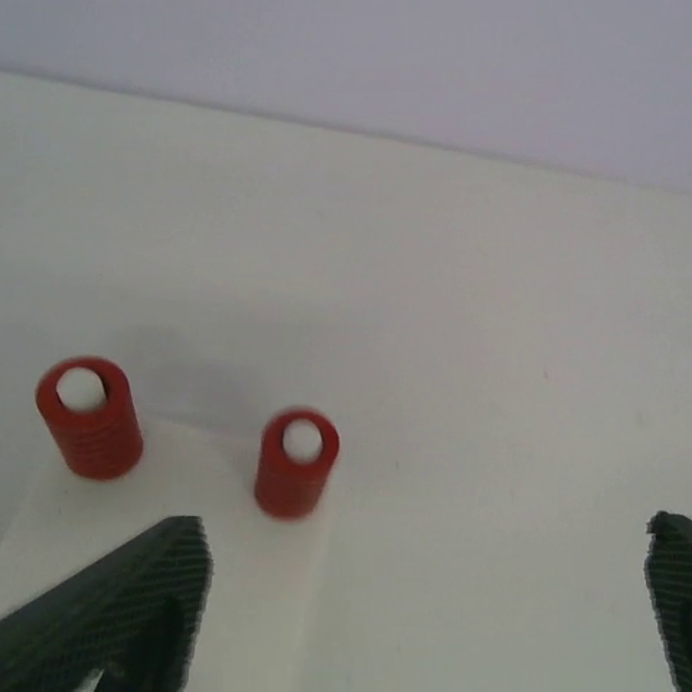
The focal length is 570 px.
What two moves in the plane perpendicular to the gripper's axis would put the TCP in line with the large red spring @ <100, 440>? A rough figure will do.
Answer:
12 cm left, then 5 cm down
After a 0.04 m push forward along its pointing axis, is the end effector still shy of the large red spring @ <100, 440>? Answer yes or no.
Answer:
yes
